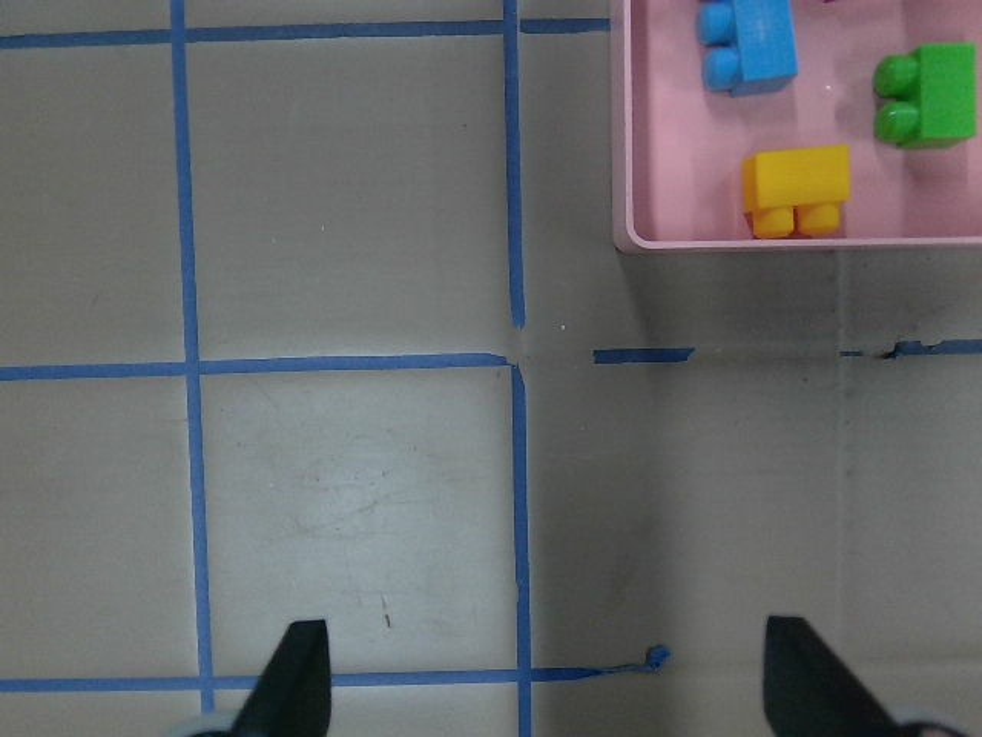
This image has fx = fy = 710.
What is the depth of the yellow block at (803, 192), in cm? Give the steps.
Physical size ≈ 6.9 cm
Opposite edges: (743, 195), (850, 190)
Apparent size = √((850 - 743)² + (195 - 190)²) = 107 px
Depth = focal length × physical size / apparent size = 710 × 6.9 / 107 = 45.8 cm
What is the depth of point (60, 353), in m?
0.523
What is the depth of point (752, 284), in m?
0.520
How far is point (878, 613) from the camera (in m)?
0.532
